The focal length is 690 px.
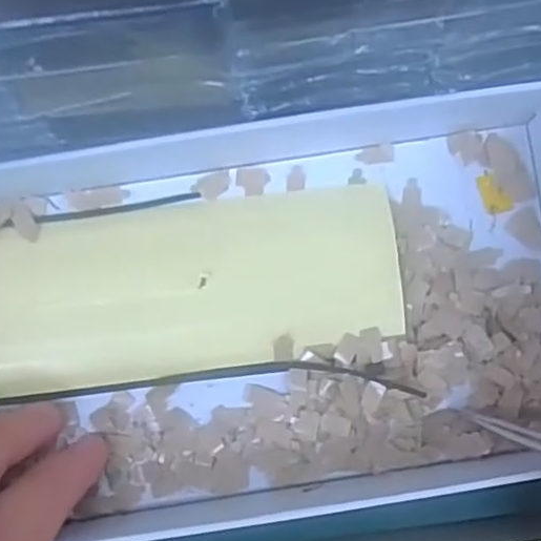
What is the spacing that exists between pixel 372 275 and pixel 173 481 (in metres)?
0.08

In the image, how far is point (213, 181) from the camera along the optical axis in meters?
0.20

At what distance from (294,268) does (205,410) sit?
47 mm

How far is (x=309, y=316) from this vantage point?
0.619 ft

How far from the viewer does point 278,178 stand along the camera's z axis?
7.83 inches

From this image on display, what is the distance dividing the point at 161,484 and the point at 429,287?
0.304 ft

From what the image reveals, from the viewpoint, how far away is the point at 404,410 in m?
0.19

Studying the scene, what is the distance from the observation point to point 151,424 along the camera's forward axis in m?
0.19

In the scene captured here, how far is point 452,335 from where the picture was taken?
0.19 metres

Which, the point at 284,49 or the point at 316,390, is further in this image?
the point at 316,390

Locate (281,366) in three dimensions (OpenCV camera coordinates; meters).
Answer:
(0.003, 0.027, 0.190)

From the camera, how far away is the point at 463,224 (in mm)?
197

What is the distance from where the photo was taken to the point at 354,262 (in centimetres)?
19.1

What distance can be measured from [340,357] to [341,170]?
0.05 meters

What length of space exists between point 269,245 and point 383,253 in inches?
1.26

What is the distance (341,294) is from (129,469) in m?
0.08

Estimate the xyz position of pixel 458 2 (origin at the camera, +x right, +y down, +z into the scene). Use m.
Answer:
(0.041, -0.058, 0.151)

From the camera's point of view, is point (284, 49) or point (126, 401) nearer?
point (284, 49)

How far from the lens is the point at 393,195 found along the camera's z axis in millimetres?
198

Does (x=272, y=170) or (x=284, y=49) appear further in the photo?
(x=272, y=170)

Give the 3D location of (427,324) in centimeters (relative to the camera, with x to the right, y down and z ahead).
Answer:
(4.4, 1.5, 19.1)
